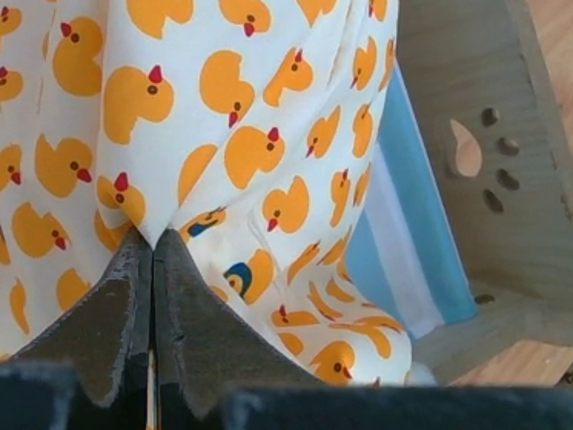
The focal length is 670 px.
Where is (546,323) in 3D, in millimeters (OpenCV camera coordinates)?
(127, 53, 366)

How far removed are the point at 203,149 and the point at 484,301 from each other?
0.279 metres

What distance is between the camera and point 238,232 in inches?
6.48

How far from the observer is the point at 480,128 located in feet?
1.178

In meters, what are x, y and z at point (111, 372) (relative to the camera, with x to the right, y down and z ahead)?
(-0.019, 0.017, 0.071)

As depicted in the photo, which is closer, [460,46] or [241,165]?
[241,165]

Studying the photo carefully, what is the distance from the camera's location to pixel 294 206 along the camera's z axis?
0.182 m

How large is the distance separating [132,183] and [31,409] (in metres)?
0.100

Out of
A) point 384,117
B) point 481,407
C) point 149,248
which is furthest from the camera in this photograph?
point 384,117

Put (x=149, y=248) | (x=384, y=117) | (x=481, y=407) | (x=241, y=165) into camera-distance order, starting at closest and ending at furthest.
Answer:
(x=481, y=407) → (x=149, y=248) → (x=241, y=165) → (x=384, y=117)

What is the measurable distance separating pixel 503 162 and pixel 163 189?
0.854 feet

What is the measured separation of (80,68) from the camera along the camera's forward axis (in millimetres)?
142

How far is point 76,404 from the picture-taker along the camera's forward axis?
0.112 feet

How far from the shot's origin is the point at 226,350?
0.082 metres

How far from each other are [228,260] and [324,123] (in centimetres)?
5.0

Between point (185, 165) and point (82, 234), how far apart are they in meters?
0.033

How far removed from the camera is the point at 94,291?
10.0cm

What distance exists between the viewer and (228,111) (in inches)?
5.76

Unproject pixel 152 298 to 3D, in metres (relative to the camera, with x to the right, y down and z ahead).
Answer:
(-0.021, 0.013, 0.102)

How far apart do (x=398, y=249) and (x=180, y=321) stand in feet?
0.893

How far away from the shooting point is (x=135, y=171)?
0.424ft

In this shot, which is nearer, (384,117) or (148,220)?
(148,220)

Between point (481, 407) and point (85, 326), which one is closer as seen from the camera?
point (481, 407)
